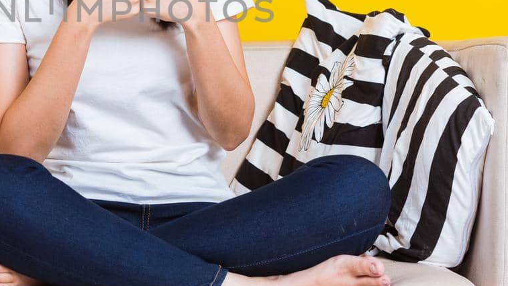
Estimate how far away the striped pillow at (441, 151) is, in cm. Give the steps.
Opposite edges: (425, 34), (412, 261)
Physical size ≈ 38.5 cm
Size in pixels = √((425 − 412)² + (261 − 34)²) = 227 px
Focal length ≈ 1020 px
Distance = focal length × physical size ÷ size in pixels = 1020 × 38.5 ÷ 227 = 173.0 cm
